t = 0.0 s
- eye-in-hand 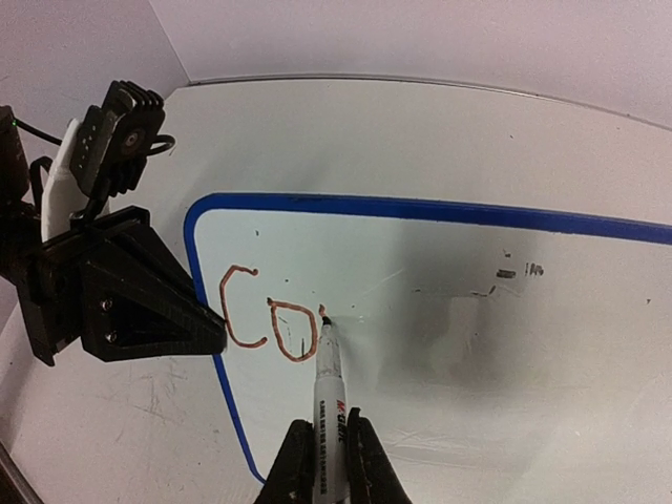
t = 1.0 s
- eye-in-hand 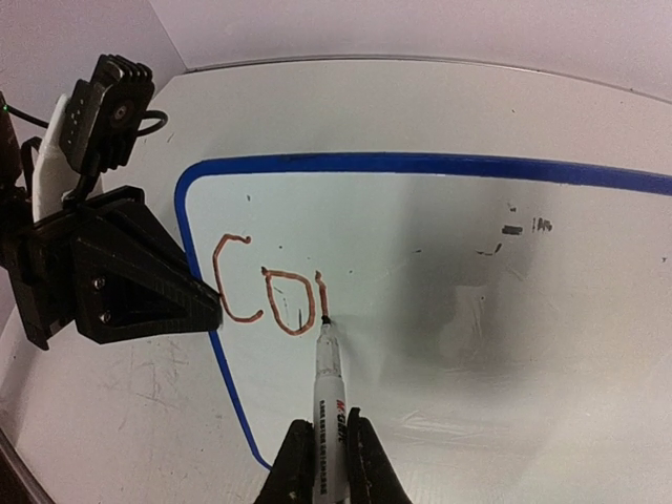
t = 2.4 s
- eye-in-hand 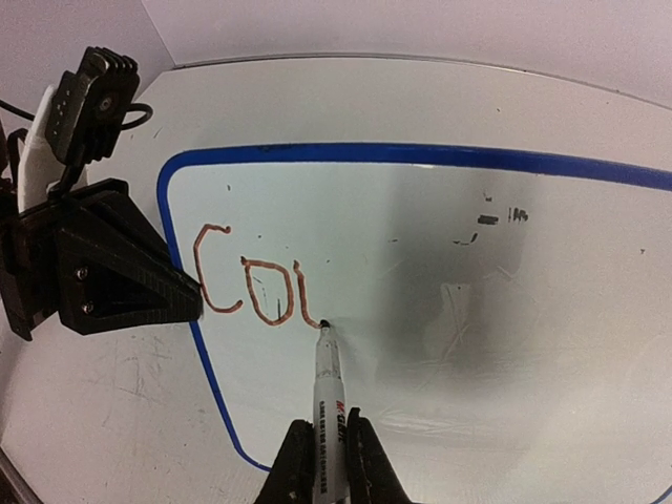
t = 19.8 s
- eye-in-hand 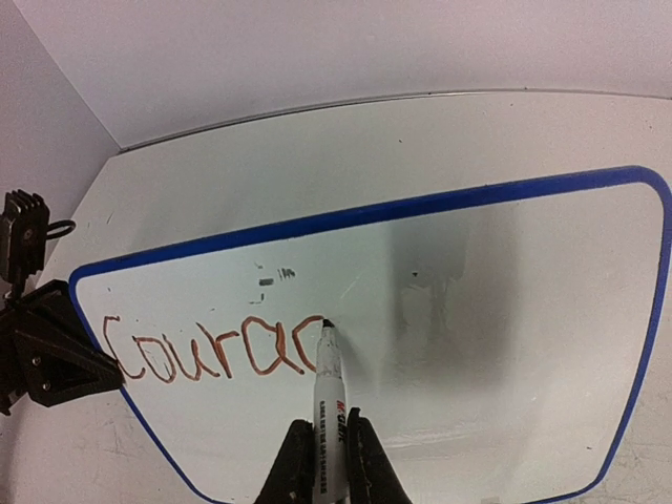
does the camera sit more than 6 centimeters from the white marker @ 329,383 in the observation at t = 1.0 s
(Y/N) Y
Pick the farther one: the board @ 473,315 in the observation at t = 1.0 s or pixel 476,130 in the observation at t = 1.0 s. Of the two, the board @ 473,315 in the observation at t = 1.0 s and pixel 476,130 in the observation at t = 1.0 s, the farther is pixel 476,130 in the observation at t = 1.0 s.
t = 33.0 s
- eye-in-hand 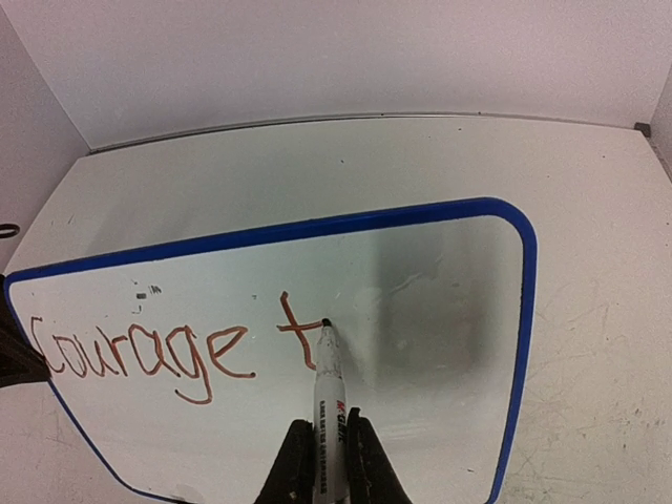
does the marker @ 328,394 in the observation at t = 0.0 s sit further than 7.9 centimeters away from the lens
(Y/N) Y
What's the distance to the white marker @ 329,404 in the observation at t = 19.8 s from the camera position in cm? The white marker @ 329,404 in the observation at t = 19.8 s has a depth from the camera of 9.5 centimeters.
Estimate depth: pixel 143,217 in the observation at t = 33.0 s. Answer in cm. Measured from the camera, pixel 143,217 in the observation at t = 33.0 s is 48.8 centimeters away.
